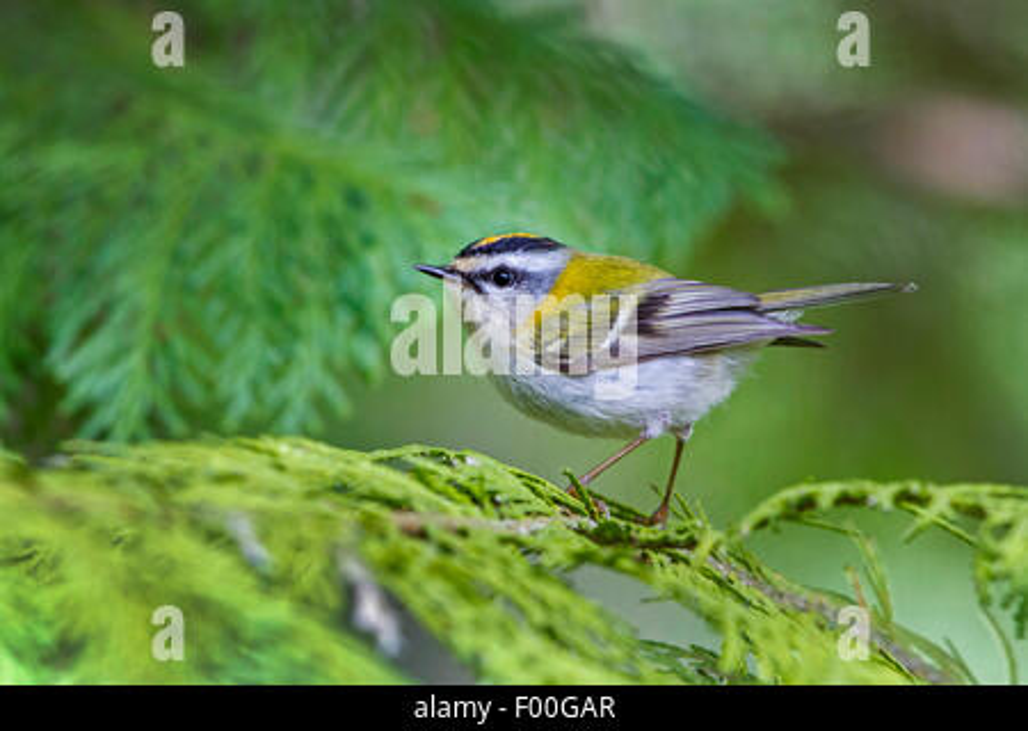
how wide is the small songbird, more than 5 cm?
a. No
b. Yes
a. No

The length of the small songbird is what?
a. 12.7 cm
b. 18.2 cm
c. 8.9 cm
c. 8.9 cm

